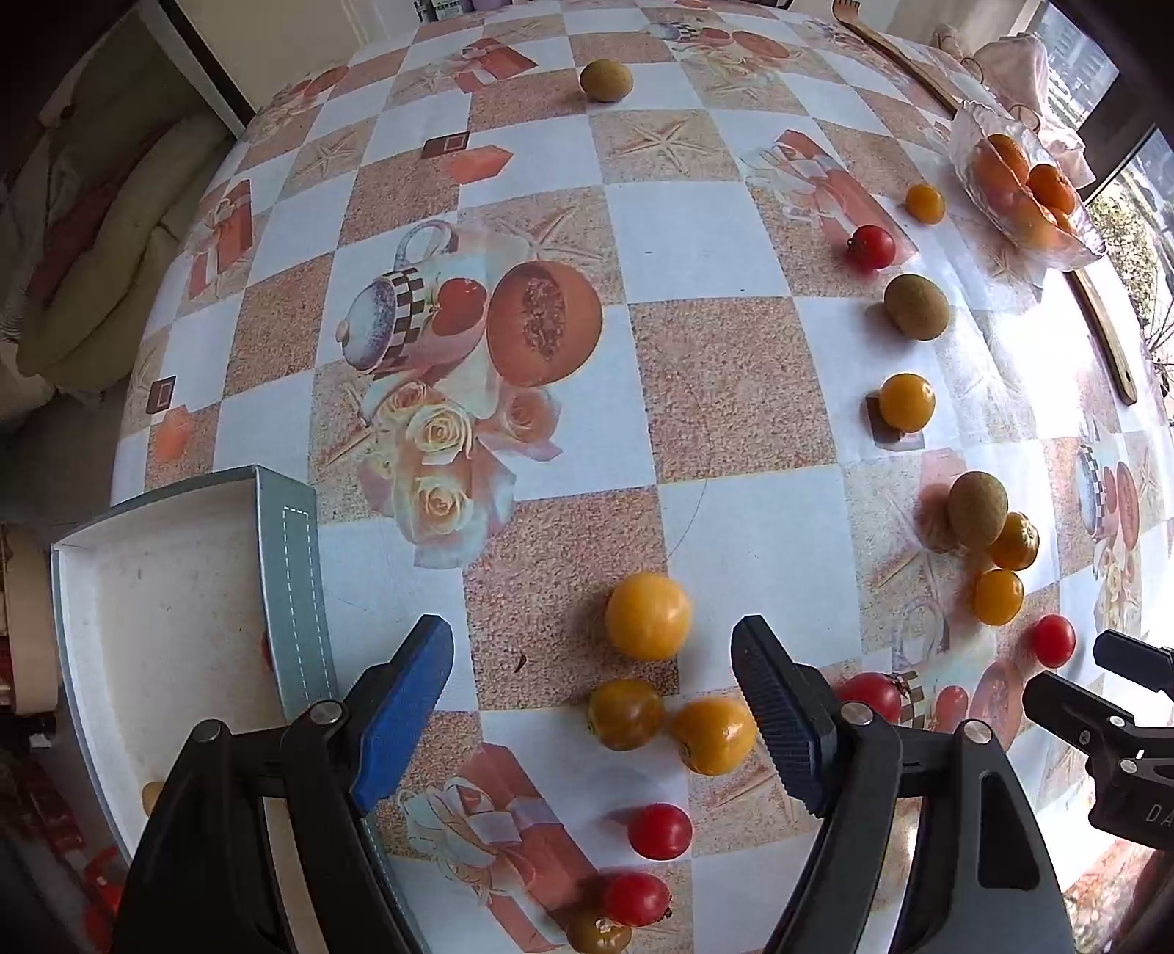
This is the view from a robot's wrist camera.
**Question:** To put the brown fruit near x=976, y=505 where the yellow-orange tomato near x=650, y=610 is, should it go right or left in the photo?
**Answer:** Left

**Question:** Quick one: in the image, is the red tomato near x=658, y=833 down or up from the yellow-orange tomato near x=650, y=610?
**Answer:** Down

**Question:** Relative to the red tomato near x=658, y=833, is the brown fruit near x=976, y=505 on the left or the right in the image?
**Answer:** Right

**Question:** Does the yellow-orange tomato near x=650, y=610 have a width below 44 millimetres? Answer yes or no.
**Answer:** Yes

